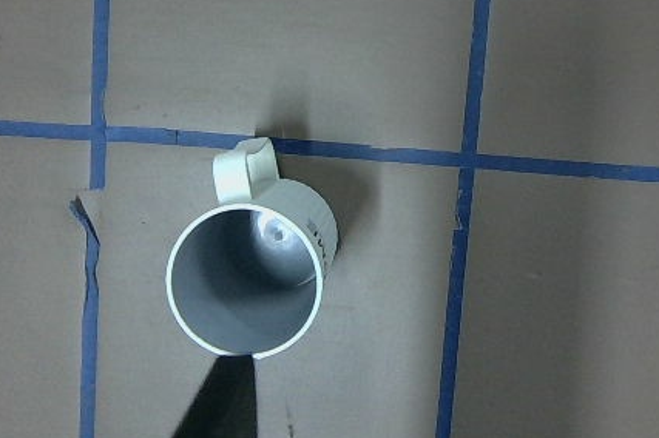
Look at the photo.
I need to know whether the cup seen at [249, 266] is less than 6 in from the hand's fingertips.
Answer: Nope.
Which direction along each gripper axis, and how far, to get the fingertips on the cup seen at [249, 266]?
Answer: 4.8 in to the left, 3.0 in down, 11.8 in forward.
